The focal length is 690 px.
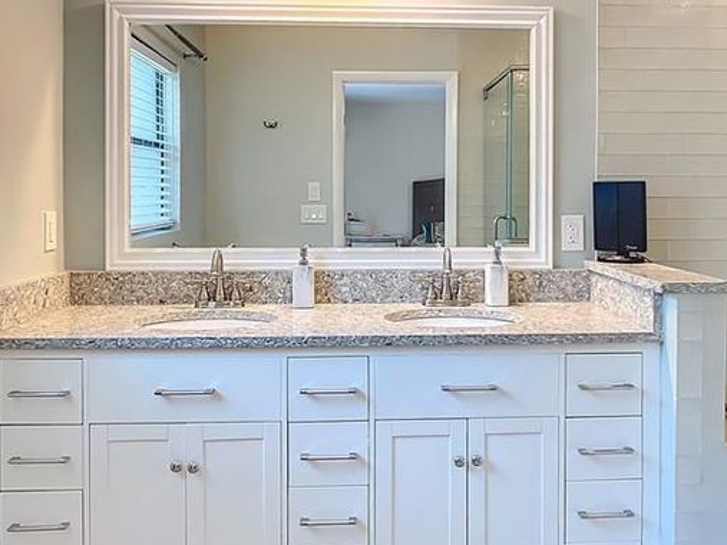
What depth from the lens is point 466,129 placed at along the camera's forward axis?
2345 millimetres

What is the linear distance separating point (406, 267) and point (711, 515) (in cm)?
114

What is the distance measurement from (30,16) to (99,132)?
16.6 inches

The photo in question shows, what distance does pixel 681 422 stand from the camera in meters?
1.82

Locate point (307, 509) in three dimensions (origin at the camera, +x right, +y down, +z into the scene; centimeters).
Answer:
(-14, 62, 190)

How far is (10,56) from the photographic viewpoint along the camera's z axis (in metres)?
1.92

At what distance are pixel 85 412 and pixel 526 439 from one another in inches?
45.9

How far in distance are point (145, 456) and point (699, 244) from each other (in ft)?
6.29

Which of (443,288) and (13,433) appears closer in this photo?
(13,433)

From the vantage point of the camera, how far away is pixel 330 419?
188cm

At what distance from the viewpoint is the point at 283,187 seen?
7.76 ft

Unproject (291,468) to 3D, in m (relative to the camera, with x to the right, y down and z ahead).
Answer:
(-0.19, 0.51, 1.89)

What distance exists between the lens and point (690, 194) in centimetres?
238

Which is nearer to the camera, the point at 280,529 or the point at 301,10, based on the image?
the point at 280,529

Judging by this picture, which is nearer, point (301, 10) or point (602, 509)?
point (602, 509)

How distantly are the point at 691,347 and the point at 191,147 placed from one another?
1.68m

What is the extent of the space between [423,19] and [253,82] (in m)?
0.62

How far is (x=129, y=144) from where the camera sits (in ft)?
7.65

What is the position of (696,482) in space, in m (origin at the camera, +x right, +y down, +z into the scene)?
(0.87, 0.54, 1.83)

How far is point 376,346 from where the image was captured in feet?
6.12

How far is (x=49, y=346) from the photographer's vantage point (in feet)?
6.06
